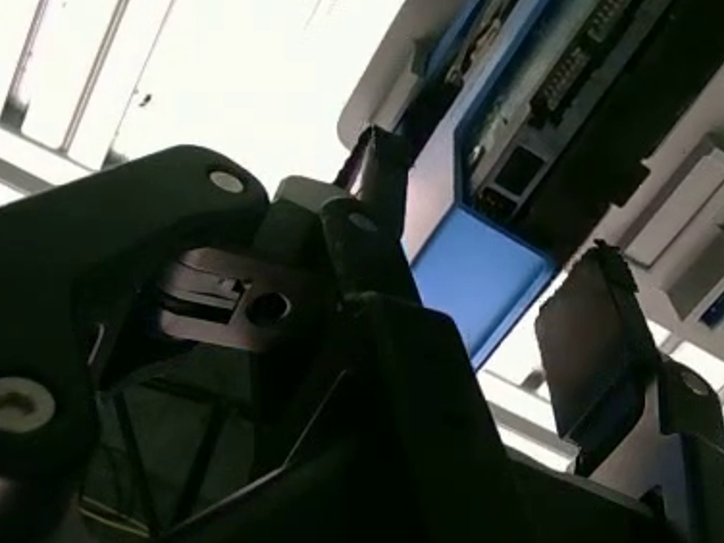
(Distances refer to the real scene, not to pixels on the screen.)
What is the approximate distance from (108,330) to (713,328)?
9.82 inches

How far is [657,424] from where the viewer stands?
0.103m

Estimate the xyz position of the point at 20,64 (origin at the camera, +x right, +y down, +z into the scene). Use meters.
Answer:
(-0.124, -0.076, 0.290)

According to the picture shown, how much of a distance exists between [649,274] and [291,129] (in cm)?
14.9

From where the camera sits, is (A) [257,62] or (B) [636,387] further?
(A) [257,62]

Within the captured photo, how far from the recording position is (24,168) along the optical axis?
311 millimetres

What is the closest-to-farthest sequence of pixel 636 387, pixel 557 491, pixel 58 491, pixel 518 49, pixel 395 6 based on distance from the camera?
pixel 58 491 < pixel 557 491 < pixel 636 387 < pixel 518 49 < pixel 395 6

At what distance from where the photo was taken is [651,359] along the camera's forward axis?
119mm

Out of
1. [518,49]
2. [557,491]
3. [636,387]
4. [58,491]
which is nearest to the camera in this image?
[58,491]

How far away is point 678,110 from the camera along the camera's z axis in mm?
121

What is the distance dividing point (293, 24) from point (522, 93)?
16.2 cm

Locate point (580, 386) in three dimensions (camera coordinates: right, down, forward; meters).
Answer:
(0.038, 0.020, 0.129)

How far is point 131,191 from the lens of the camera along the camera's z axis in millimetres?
95

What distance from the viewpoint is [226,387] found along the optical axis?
134.7cm

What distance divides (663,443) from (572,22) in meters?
0.070

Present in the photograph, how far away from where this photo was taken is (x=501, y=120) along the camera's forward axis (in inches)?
5.33

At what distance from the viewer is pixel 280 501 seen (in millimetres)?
73

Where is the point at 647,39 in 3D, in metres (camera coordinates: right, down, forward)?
(0.045, -0.036, 0.116)

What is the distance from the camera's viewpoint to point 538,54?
0.134m

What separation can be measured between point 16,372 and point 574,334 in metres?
0.099

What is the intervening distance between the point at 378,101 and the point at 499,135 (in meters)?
0.152

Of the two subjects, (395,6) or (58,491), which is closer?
(58,491)

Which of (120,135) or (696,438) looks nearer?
(696,438)
